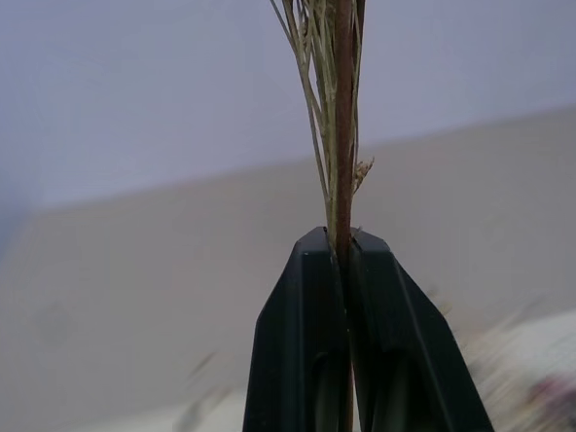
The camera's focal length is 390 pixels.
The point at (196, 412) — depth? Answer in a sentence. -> The point at (196, 412) appears at a camera distance of 33.2 centimetres.
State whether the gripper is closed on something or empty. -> The gripper is closed around some dried plant stems.
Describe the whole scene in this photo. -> A dark two-fingered gripper holds a bundle of thin, dried plant stems in the centre of the view. Behind it is a blurry, pale background with a bluish-grey area at the top and a greyer area below. Some indistinct whitish and pinkish shapes are out of focus at the lower right.
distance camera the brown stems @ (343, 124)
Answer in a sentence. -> The range from the camera to the brown stems @ (343, 124) is 7.8 centimetres.
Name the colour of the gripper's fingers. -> Black
